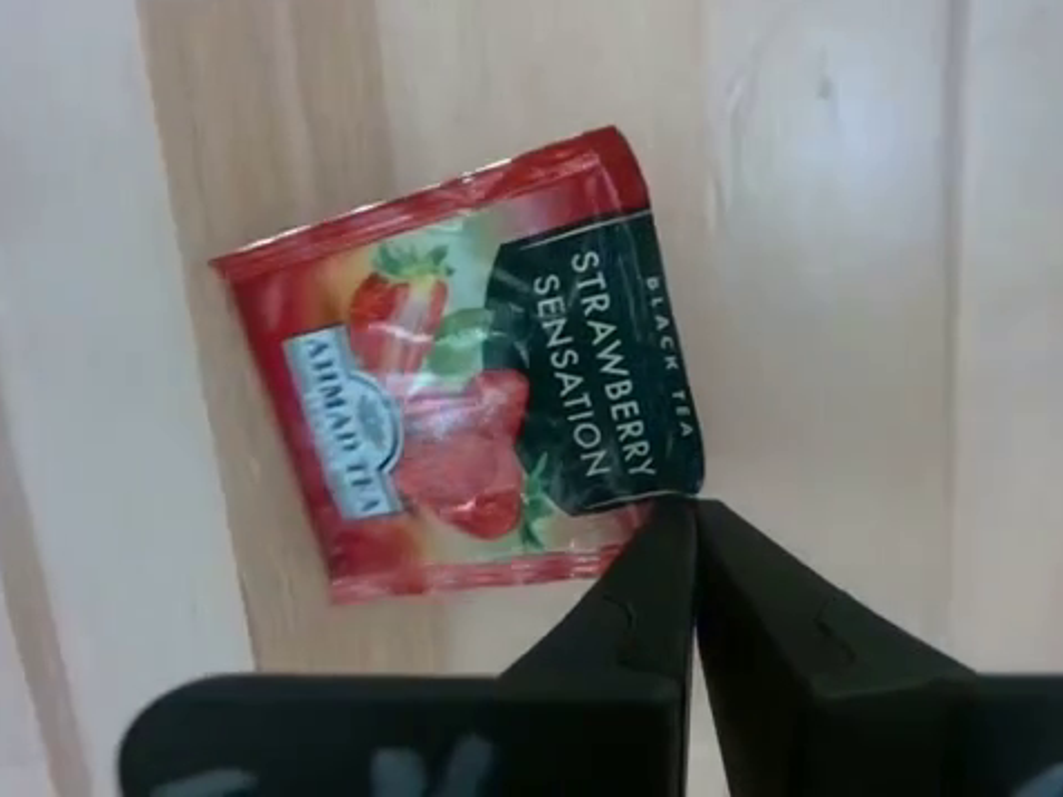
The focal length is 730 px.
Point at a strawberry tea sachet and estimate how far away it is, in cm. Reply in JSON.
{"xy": [456, 313], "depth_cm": 11.1}
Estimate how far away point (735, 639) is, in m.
0.078
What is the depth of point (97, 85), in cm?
11.6
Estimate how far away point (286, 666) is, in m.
0.138
